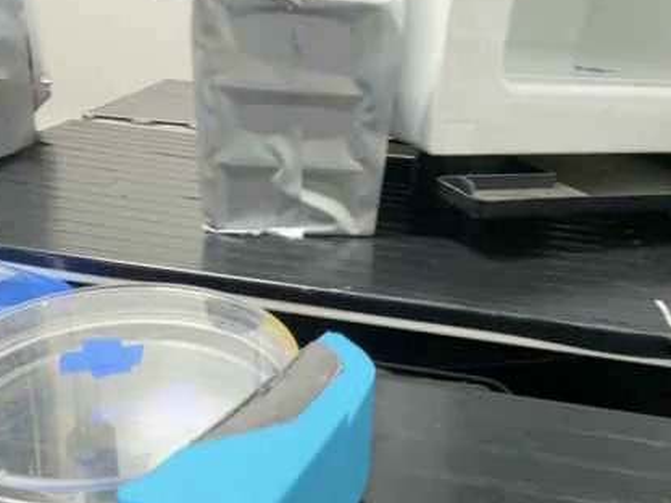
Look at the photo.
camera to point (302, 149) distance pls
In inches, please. approx. 13.4 in
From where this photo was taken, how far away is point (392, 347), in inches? approx. 11.6 in
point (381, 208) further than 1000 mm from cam no
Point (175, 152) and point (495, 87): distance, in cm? approx. 24.3 cm
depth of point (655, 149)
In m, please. approx. 0.406 m
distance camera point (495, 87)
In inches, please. approx. 14.0 in
